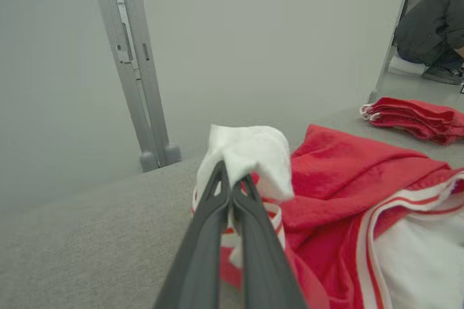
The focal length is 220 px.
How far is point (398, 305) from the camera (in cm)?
12.0
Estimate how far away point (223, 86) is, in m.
0.62
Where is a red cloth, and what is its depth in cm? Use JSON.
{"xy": [436, 123], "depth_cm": 32.2}
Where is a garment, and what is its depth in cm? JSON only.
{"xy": [434, 31], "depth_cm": 166.1}
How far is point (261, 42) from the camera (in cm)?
60.8
